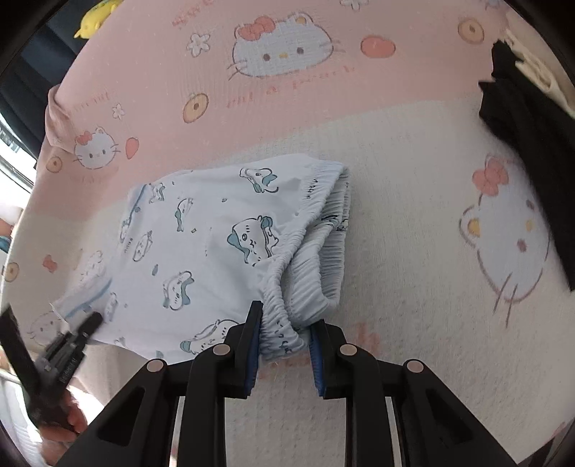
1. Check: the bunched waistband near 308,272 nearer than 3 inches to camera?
nope
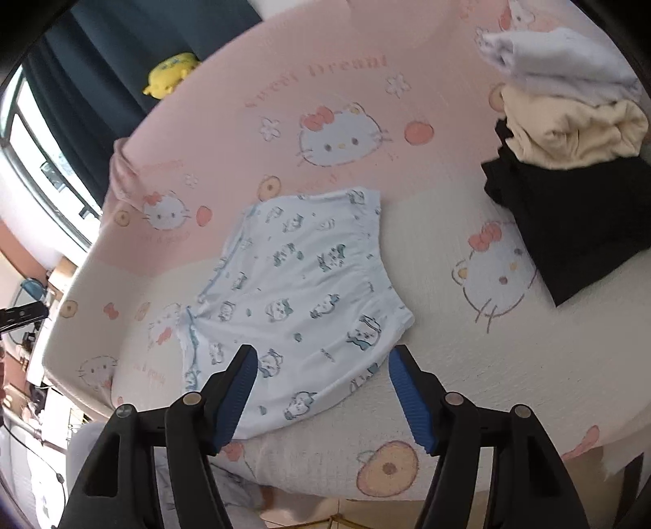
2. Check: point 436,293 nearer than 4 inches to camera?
nope
